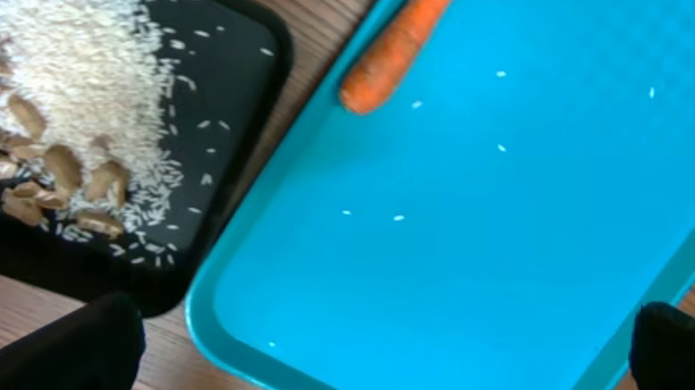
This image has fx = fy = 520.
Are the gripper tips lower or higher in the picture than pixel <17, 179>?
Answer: Lower.
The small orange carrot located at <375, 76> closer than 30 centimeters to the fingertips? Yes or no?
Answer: Yes
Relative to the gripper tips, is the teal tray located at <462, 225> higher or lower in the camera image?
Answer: Higher.
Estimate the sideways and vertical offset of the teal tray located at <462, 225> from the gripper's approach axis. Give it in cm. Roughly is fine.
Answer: 5 centimeters right; 13 centimeters down.
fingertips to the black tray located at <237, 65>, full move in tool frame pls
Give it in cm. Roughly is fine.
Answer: 9 centimeters left; 2 centimeters down; 22 centimeters forward.
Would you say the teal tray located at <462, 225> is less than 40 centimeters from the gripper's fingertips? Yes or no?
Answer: Yes
